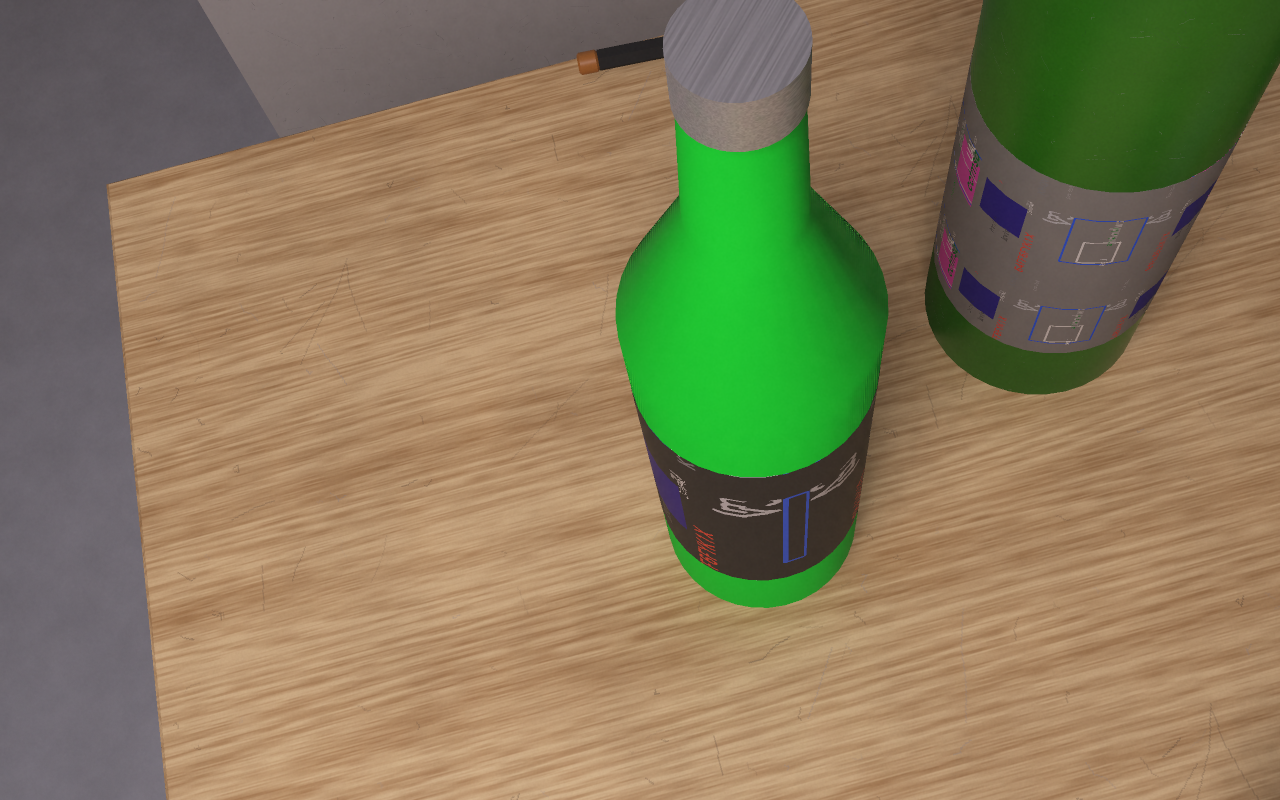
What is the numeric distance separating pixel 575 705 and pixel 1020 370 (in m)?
0.22

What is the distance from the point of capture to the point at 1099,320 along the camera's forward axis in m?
0.49

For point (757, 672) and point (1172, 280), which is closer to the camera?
point (757, 672)

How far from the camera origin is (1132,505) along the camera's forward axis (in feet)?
1.74

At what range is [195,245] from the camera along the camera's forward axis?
0.62 m

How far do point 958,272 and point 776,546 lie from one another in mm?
133

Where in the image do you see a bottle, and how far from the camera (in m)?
(751, 318), 0.332 m

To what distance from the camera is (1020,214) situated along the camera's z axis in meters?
0.44

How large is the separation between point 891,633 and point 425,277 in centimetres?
25.7

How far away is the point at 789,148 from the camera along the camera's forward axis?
0.936 feet

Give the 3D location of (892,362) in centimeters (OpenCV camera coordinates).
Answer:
(10.6, -1.6, 56.5)

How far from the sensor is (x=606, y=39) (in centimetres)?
111.9

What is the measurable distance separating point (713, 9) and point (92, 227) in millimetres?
1488

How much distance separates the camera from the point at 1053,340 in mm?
506

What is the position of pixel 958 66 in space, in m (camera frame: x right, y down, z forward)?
(0.148, -0.154, 0.620)

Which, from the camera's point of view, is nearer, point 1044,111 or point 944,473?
point 1044,111

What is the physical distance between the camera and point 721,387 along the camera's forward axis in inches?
13.75

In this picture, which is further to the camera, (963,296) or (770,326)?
(963,296)
